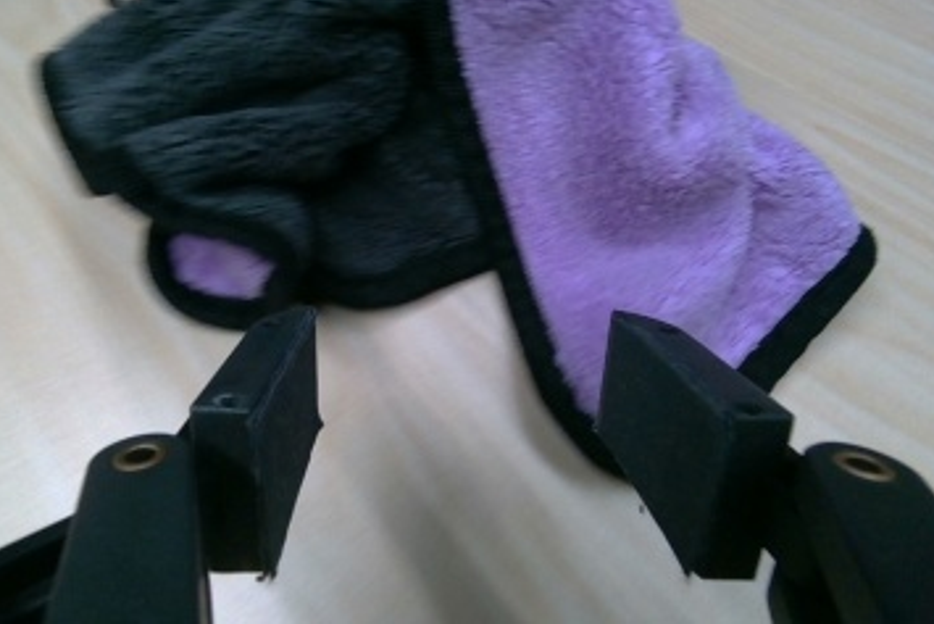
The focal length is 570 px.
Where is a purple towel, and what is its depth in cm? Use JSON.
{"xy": [669, 214], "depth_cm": 14.7}
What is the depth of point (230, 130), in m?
0.131
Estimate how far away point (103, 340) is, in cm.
15.5
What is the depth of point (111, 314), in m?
0.159
